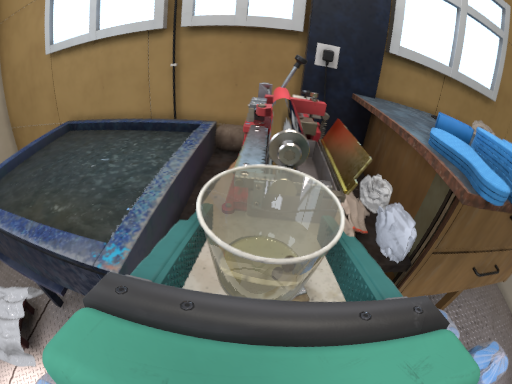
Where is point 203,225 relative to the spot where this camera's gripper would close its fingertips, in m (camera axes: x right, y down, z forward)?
(-0.041, -0.007, -0.069)

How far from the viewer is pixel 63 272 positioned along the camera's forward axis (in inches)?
12.62

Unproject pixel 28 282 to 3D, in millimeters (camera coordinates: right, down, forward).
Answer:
(-1326, 527, 832)

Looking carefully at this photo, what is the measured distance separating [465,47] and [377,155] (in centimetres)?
68.4

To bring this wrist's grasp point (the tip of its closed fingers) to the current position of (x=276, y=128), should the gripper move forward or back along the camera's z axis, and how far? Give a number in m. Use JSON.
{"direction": "forward", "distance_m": 0.067}

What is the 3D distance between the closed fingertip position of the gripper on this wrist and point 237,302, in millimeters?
137

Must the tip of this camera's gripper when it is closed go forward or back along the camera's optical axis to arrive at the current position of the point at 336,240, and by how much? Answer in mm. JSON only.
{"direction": "back", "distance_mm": 71}

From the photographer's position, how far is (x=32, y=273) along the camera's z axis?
0.362 meters

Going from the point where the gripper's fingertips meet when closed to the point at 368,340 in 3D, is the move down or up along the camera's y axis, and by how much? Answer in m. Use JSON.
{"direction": "down", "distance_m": 0.018}

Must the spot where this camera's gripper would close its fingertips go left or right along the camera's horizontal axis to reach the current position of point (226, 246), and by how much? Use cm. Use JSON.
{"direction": "left", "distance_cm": 2.5}

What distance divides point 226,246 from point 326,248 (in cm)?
5.7

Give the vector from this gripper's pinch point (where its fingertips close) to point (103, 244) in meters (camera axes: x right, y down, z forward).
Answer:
(-0.258, 0.059, 0.115)

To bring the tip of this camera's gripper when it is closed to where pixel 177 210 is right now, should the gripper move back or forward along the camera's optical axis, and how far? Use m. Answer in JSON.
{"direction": "forward", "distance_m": 0.329}

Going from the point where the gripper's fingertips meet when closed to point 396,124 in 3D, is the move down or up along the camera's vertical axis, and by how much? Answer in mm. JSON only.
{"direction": "up", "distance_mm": 174}

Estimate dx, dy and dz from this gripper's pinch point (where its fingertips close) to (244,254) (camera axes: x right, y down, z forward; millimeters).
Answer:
(-15, 6, -85)

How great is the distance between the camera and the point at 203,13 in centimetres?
64.2

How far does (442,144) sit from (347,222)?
29.2cm

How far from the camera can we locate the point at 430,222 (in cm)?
41.8

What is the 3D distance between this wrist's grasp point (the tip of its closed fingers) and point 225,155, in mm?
659

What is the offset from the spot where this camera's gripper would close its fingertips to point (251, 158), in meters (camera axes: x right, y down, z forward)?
(-0.015, -0.072, 0.106)
